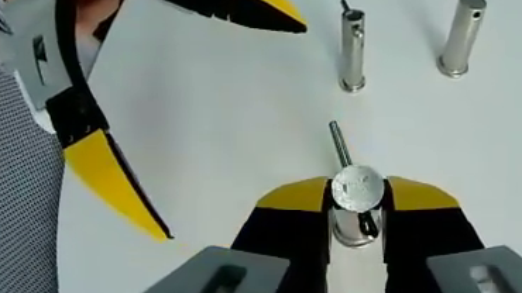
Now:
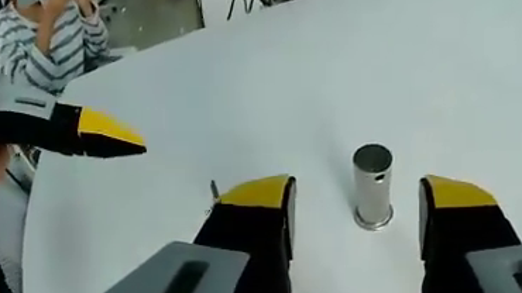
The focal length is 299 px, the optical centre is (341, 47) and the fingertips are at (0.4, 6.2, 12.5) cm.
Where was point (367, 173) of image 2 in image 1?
[468, 9]
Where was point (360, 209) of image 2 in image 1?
[444, 56]
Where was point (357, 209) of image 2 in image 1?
[441, 57]
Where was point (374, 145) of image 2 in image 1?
out of view
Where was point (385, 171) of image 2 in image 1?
[481, 10]
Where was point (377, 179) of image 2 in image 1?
[474, 16]
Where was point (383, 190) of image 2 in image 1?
[470, 37]
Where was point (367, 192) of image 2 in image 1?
[459, 33]
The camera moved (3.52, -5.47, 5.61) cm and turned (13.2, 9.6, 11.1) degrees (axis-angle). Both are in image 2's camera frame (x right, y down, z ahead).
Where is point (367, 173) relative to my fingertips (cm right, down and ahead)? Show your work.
In image 1: (468, 9)
Lens distortion: too large to triangulate
Estimated depth: about 13.3 cm
Right of the camera: about 1.2 cm
Down from the camera: about 6.0 cm
From the fingertips = (right, down, depth) - fingertips = (1.2, 6.0, 13.3) - (0.4, 6.2, 12.5) = (0.8, -0.2, 0.8) cm
Is that point where the fingertips would close? maybe
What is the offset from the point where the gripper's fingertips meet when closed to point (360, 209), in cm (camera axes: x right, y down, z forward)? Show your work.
In image 1: (444, 56)
Lens distortion: too large to triangulate
Estimated depth: about 15.7 cm
Right of the camera: about 1.1 cm
Down from the camera: about 9.5 cm
From the fingertips = (right, down, depth) - fingertips = (1.1, 9.5, 15.7) - (0.4, 6.2, 12.5) = (0.7, 3.3, 3.2) cm
Is that point where the fingertips would close? no
